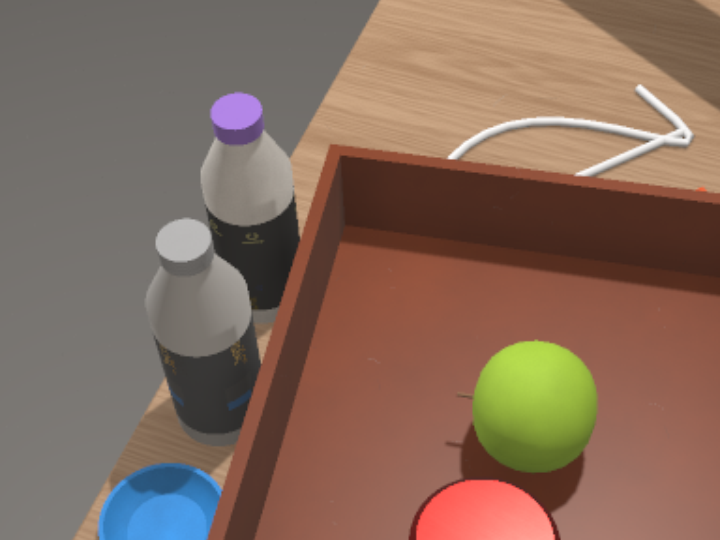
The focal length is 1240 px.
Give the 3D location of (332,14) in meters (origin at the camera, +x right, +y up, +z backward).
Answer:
(-0.046, 0.432, -2.113)

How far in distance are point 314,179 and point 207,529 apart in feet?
0.956

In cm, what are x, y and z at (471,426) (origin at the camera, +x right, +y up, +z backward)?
(7.0, -9.8, -77.7)

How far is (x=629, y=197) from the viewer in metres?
0.801

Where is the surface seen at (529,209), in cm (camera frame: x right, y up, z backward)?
(11.2, 4.0, -82.9)

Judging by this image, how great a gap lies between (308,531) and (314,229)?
0.189m

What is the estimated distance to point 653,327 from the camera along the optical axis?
0.819 metres

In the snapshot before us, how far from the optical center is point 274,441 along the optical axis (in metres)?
0.750

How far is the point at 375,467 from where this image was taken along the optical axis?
2.496ft

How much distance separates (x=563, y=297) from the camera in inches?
32.95

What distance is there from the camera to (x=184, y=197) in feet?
6.130

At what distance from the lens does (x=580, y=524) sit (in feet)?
2.406

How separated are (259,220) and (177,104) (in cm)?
128.4

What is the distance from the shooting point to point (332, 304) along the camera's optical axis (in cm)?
83.9

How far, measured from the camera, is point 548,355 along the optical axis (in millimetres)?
718
